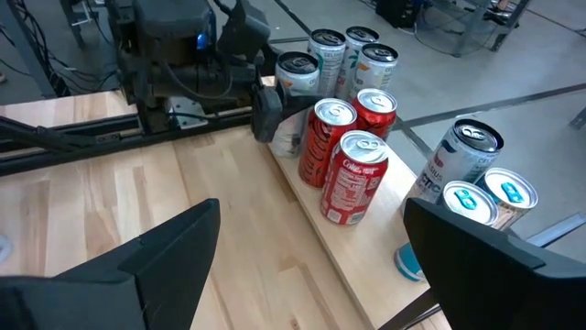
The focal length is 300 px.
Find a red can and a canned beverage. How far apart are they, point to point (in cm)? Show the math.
Red can: pixel (359, 165), depth ~ 32.3 cm
Canned beverage: pixel (361, 36), depth ~ 46.7 cm
Offset across the image ~ 20.5 cm
Depth offset = 46.7 - 32.3 = 14.4 cm
Total distance = sqrt(offset across the image**2 + depth offset**2) = sqrt(20.5**2 + 14.4**2) = 25.1 cm
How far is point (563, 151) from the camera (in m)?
2.00
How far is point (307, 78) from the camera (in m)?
0.39
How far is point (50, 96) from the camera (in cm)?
133.7
